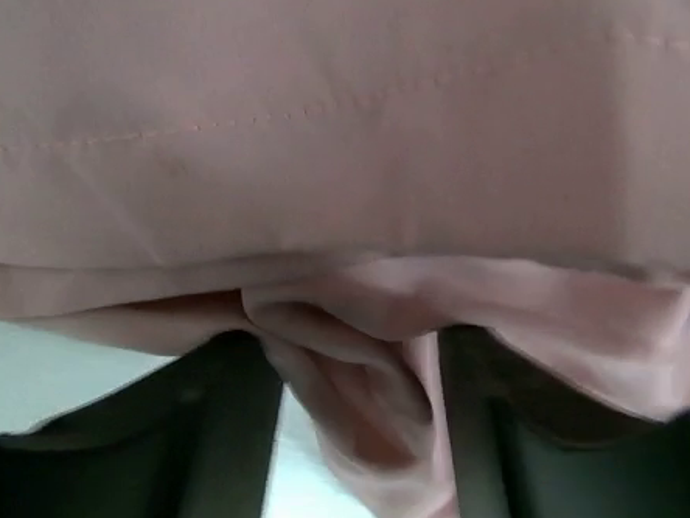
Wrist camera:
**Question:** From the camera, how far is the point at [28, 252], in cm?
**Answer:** 12.9

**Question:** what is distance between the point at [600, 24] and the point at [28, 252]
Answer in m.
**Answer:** 0.128

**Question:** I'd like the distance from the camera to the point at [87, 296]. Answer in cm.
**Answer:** 13.3

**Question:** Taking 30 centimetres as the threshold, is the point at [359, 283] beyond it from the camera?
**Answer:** No

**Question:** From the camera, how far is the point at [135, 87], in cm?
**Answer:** 12.1

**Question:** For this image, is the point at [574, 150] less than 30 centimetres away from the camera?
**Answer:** Yes

